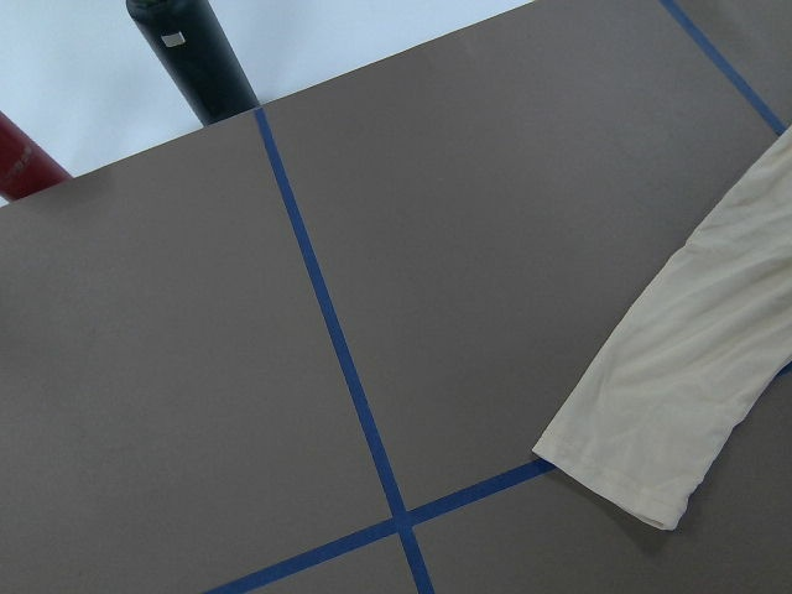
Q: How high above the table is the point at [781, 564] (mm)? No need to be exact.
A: 0
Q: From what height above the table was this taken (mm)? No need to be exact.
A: 421
